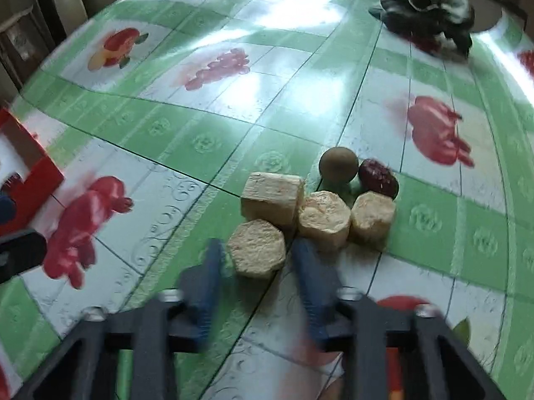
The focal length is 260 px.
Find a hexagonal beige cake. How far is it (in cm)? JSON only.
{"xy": [255, 243], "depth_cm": 11.6}
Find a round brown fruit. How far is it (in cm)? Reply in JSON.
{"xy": [376, 177], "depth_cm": 13.4}
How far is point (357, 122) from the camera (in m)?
0.183
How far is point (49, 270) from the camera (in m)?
0.129
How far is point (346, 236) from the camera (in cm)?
12.3
